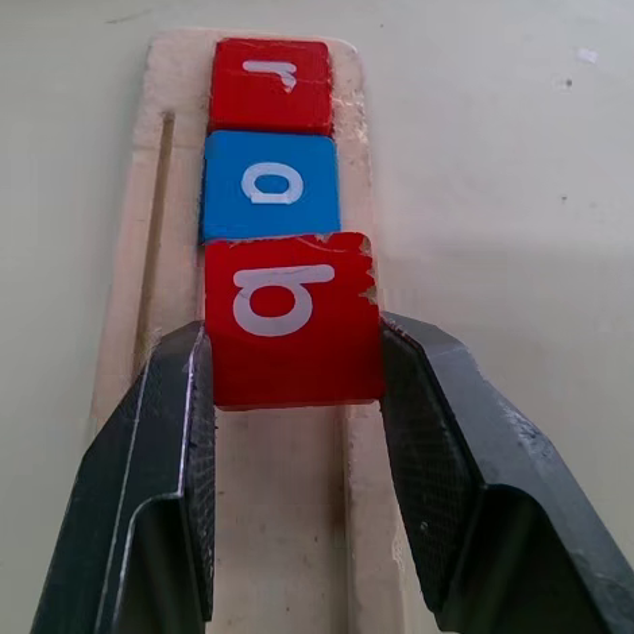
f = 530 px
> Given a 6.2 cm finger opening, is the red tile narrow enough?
yes
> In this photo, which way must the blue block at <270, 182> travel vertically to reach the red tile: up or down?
up
